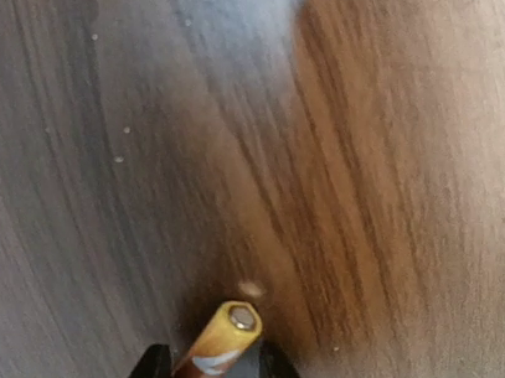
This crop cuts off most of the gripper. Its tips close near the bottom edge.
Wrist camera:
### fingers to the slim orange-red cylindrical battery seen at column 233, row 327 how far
15 millimeters

